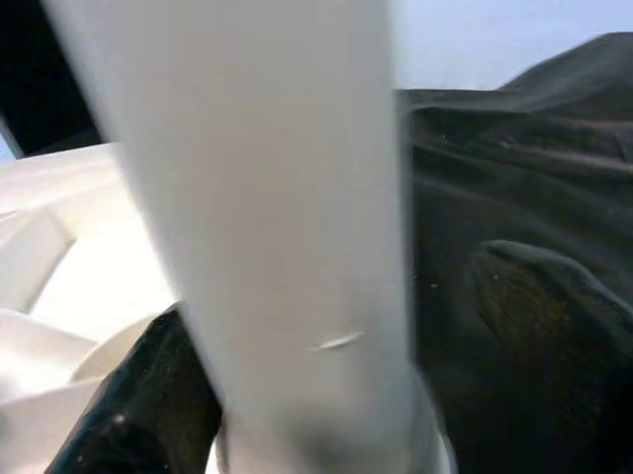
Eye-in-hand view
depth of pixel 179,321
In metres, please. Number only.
0.069
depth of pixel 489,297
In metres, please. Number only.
0.086
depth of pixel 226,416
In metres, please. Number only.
0.071
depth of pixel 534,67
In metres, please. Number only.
0.458
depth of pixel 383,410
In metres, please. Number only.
0.067
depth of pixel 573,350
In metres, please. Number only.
0.066
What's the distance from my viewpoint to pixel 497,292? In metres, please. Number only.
0.083
